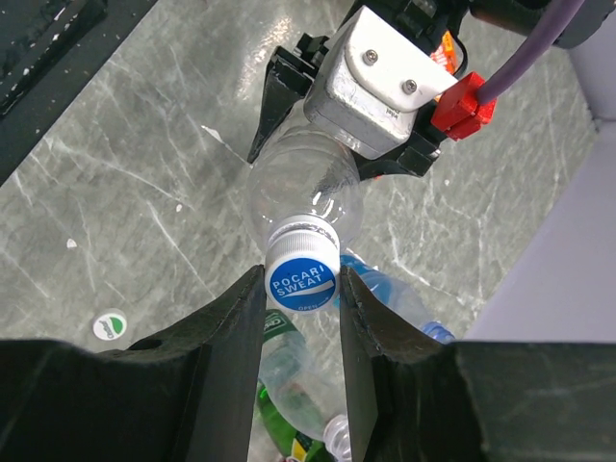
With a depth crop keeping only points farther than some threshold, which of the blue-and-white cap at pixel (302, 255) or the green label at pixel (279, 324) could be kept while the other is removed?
The green label
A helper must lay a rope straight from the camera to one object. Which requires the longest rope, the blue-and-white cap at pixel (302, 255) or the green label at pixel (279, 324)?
The green label
